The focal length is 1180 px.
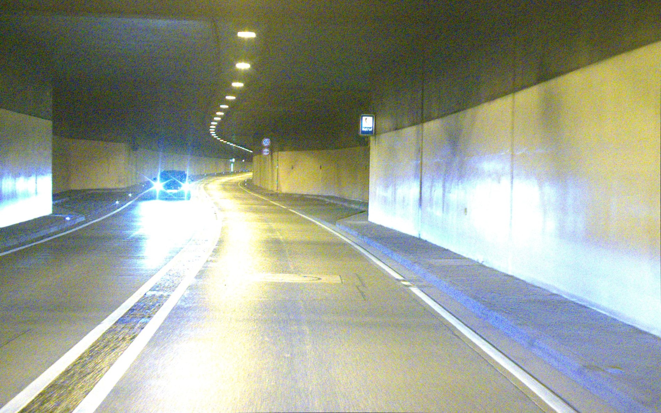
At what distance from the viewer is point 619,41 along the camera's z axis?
39.4ft

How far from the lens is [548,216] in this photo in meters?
15.2

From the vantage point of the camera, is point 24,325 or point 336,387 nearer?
point 336,387

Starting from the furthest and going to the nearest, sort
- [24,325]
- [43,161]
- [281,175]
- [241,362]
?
[281,175] > [43,161] > [24,325] > [241,362]

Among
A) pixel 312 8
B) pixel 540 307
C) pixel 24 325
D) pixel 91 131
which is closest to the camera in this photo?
pixel 24 325

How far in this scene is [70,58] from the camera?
38.4 m

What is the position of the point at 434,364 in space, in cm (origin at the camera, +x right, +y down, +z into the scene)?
(86, 131, 961)

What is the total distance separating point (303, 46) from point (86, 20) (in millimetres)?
6943

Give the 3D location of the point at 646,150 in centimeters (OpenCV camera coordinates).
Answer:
(300, -49, 1115)

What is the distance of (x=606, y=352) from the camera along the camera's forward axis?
31.3 ft

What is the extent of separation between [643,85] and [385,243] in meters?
14.9

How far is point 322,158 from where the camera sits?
69.5 m

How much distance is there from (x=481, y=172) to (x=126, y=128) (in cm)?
5411

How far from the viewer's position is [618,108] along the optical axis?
12.0 m

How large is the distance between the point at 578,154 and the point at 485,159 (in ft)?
20.6

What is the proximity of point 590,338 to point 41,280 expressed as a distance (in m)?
8.37

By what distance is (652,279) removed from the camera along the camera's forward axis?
10773 mm

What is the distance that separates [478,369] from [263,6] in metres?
16.5

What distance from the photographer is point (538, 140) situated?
15753mm

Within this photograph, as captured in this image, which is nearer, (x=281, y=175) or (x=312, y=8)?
(x=312, y=8)

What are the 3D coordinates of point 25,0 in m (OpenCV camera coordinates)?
(-6.34, -4.21, 24.71)

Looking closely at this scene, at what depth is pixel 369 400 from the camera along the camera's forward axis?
26.2 ft

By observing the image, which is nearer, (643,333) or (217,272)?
(643,333)
